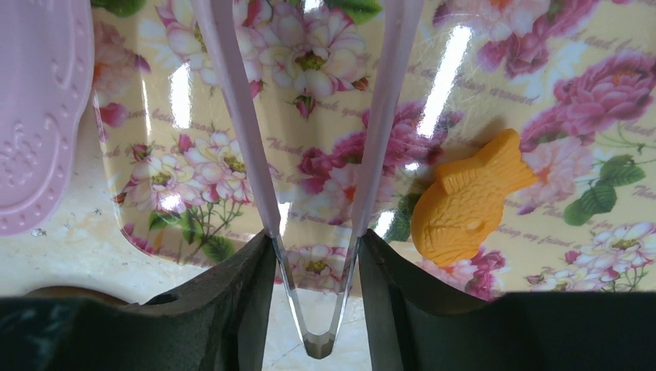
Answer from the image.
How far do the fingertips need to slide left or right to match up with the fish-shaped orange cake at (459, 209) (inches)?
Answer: right 2.2 in
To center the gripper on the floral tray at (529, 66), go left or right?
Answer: right
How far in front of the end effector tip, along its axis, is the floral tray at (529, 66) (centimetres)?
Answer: ~2.7 cm
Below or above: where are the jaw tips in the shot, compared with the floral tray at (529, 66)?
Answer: below
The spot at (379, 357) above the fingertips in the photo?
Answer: no
